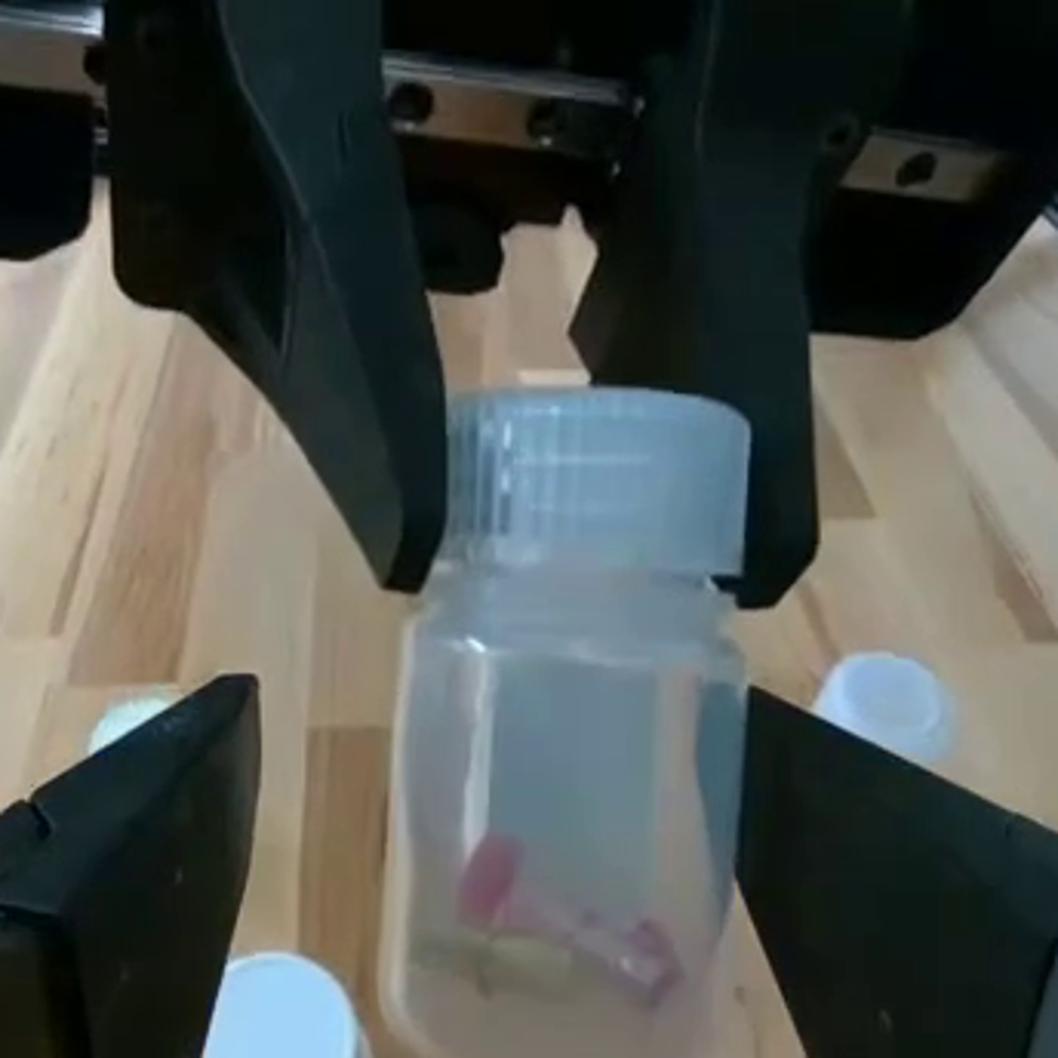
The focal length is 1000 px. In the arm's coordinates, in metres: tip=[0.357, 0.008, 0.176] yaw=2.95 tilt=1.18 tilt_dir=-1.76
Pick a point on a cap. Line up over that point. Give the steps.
Cap: at (598, 472)
Spot straight below the gripper: (502, 736)
Offset right in the picture ≈ 0.008 m
Offset up in the picture ≈ 0.003 m
Picture right, in the arm's axes = (cos(yaw), sin(yaw)) = (cos(2.95), sin(2.95)) = (-0.982, 0.190)
Picture up, in the arm's axes = (-sin(yaw), cos(yaw)) = (-0.190, -0.982)
Move = offset right * picture right + offset up * picture up = 0.008 * (-0.982, 0.190) + 0.003 * (-0.190, -0.982) = (-0.008, -0.001) m
Target = tip + move = (0.357, 0.008) + (-0.008, -0.001) = (0.349, 0.007) m
Distance to move = sqrt((-0.008)^2 + (-0.001)^2) = 0.008 m
Already lined up (within 0.02 m)? 0.008 < 0.02, so yes
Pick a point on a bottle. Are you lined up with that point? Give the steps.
Bottle: at (570, 705)
Spot straight below the gripper: (502, 736)
Offset right in the picture ≈ 0.005 m
Offset up in the picture ≈ -0.010 m (measured in the arm's xy plane; from this camera angle, the point appears above the landing spot)
Picture right, in the arm's axes = (cos(yaw), sin(yaw)) = (cos(2.95), sin(2.95)) = (-0.982, 0.190)
Picture up, in the arm's axes = (-sin(yaw), cos(yaw)) = (-0.190, -0.982)
Move = offset right * picture right + offset up * picture up = 0.005 * (-0.982, 0.190) + (-0.010) * (-0.190, -0.982) = (-0.003, 0.011) m
Target = tip + move = (0.357, 0.008) + (-0.003, 0.011) = (0.354, 0.019) m
Distance to move = sqrt((-0.003)^2 + 0.011^2) = 0.011 m
Lined up (within 0.02 m)? 0.011 < 0.02, so yes
